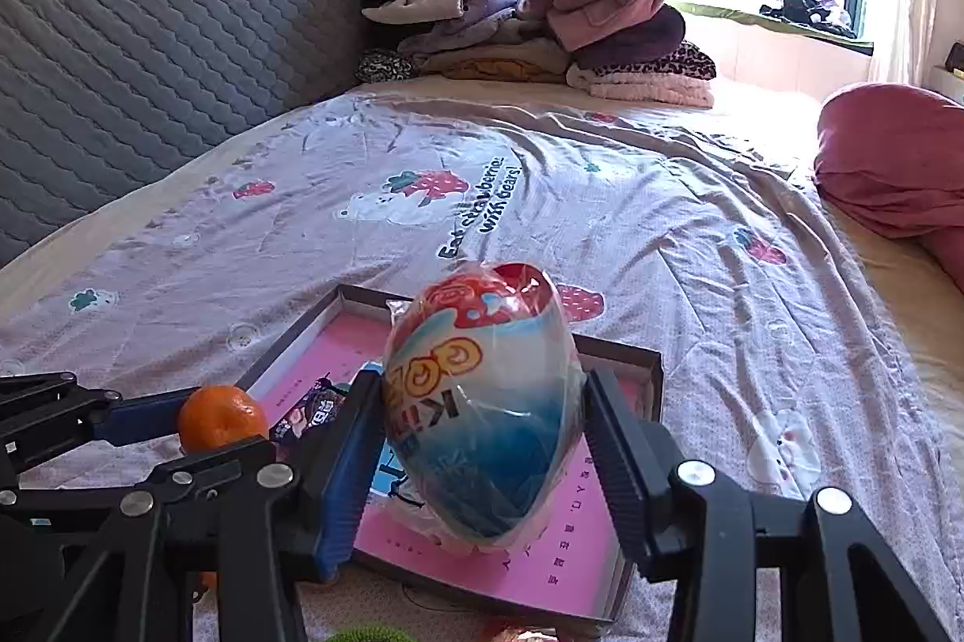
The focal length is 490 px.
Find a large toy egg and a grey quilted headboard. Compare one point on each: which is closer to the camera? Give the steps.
Large toy egg: at (484, 375), depth ≈ 9.4 cm
Grey quilted headboard: at (93, 51), depth ≈ 57.6 cm
Depths: 9.4 < 57.6
Closer to the camera: large toy egg
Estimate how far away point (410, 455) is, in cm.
9.5
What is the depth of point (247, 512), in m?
0.064
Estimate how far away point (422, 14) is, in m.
1.167
